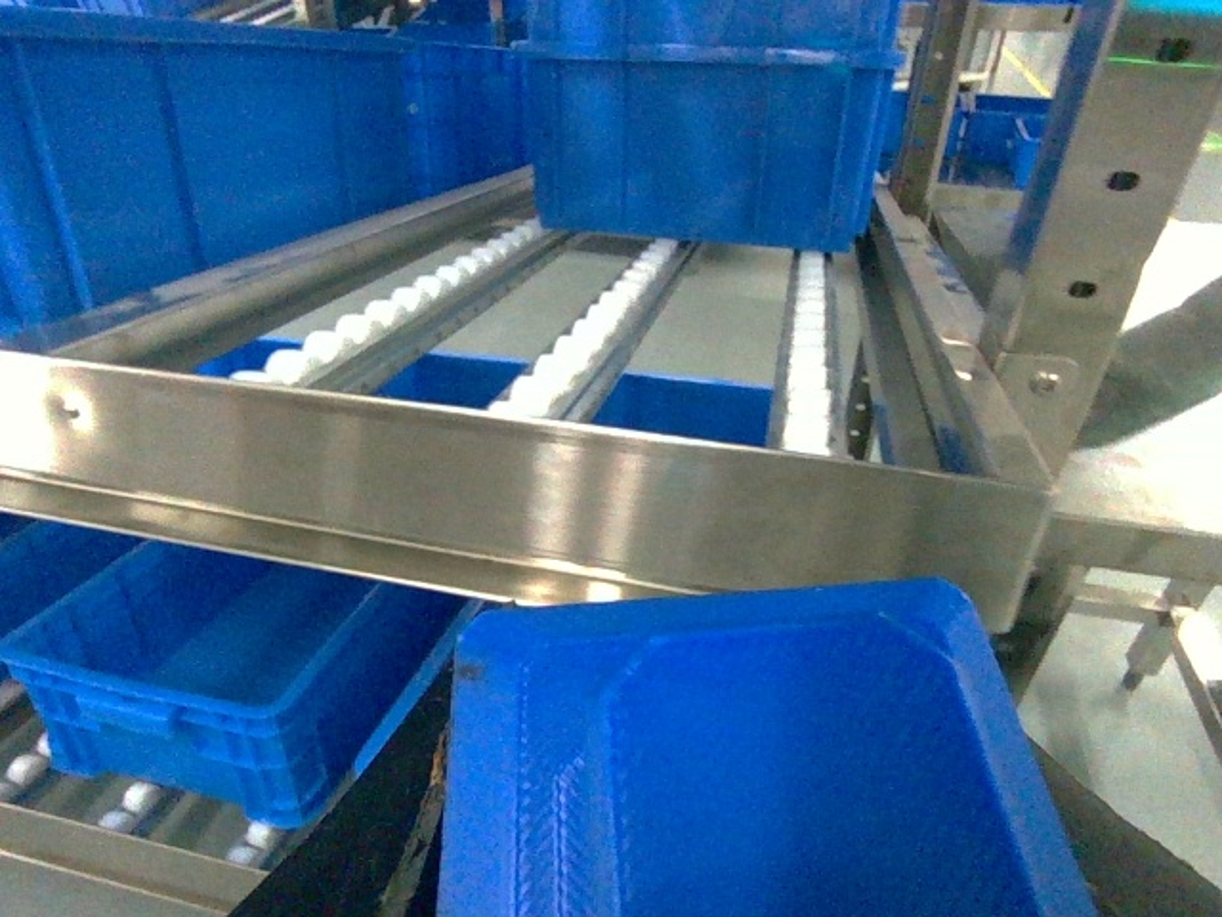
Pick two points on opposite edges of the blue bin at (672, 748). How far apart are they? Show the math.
Actual size: about 4.6 cm
Endpoints: (451, 748), (1028, 748)
Size in pixels = 1028 - 451 = 577 px
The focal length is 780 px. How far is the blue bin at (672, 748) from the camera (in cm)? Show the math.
Depth = focal length * actual size / size in pixels = 780 * 4.6 / 577 = 6.2 cm
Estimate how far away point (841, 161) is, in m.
0.69
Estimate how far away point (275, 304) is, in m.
0.54
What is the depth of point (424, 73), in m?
0.79
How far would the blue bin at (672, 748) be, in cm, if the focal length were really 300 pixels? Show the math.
Depth = focal length * actual size / size in pixels = 300 * 4.6 / 577 = 2.4 cm
